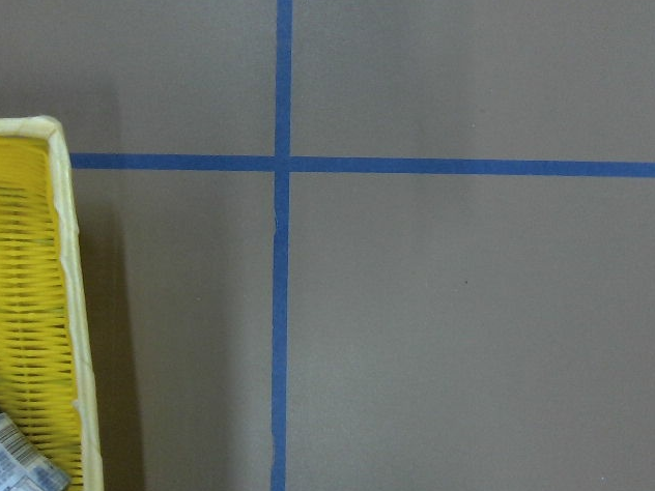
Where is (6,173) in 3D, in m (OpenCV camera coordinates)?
(-0.186, -0.042, 0.276)

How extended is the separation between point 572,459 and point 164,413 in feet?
0.933

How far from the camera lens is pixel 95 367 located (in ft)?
1.038

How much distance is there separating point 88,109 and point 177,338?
16.2 cm

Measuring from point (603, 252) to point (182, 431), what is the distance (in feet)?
1.025

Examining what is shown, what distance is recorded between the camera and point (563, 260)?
329 millimetres

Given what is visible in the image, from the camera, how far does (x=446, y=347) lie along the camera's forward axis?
0.328 m

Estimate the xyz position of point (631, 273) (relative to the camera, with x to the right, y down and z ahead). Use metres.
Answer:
(0.211, 0.020, 0.332)

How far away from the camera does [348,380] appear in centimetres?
32.6

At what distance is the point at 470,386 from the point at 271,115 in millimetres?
229

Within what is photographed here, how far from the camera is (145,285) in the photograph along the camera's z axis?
12.48 inches

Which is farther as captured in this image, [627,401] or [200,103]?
[627,401]

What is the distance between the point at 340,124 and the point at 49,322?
22.5cm

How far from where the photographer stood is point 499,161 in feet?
1.064

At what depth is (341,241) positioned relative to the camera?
12.69 inches

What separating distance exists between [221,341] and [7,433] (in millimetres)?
134

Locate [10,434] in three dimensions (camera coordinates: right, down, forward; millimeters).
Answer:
(-189, 113, 284)

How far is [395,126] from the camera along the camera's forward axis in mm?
321

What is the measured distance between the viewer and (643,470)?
0.338 meters

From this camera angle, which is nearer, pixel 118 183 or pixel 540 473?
pixel 118 183
